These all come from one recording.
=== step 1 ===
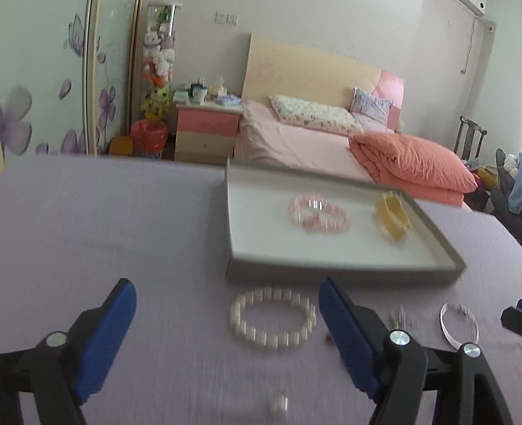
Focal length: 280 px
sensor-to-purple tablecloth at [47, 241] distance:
23.1 cm
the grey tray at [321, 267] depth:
25.2 cm
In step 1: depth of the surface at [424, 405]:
17.5 cm
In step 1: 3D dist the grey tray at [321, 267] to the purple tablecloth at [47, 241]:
28.0 cm
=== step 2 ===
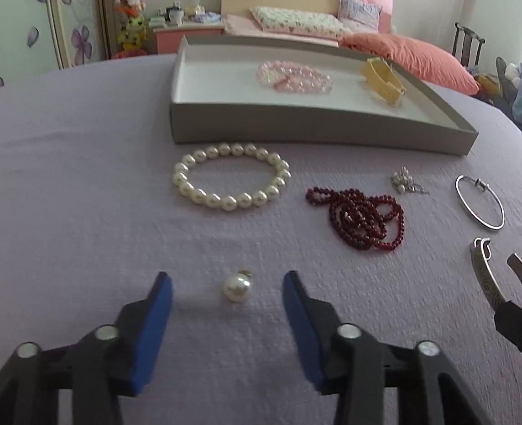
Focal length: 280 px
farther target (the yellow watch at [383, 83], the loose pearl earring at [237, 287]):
the yellow watch
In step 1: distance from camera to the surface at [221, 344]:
20.0 cm
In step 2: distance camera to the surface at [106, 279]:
12.6 cm
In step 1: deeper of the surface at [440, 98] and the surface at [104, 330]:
the surface at [440, 98]
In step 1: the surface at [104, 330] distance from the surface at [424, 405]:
26.3 cm
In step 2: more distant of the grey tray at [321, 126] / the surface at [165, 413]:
the grey tray at [321, 126]
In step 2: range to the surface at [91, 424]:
3.8 cm
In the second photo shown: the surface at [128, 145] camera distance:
19.5 cm
